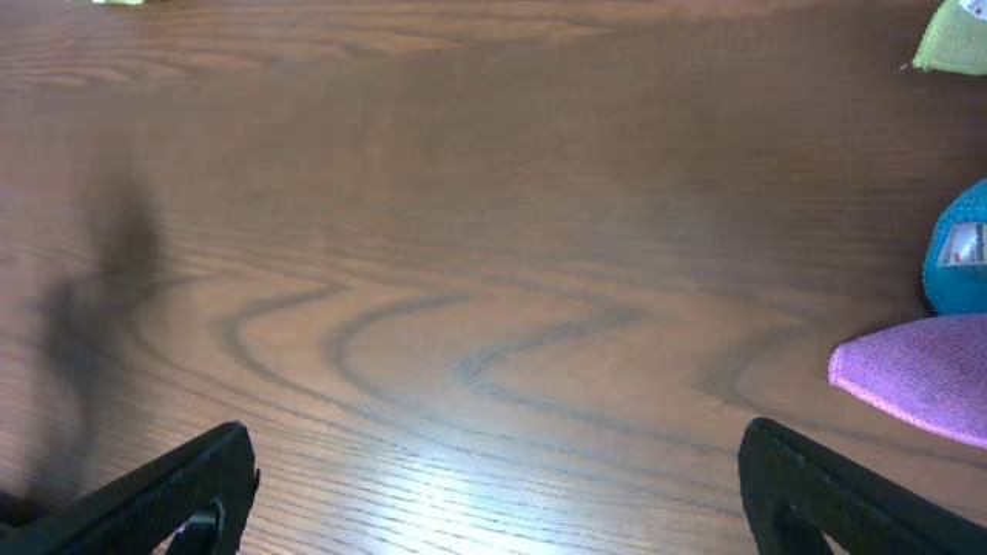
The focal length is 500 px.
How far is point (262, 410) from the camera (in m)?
0.340
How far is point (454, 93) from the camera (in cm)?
34.5
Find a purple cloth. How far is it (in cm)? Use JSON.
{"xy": [910, 369], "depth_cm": 21.9}
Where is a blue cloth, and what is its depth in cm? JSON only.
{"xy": [953, 284], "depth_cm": 22.8}
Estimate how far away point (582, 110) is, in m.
0.312
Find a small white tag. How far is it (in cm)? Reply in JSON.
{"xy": [961, 253], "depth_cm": 22.8}
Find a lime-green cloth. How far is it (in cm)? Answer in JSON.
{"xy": [953, 40], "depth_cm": 24.0}
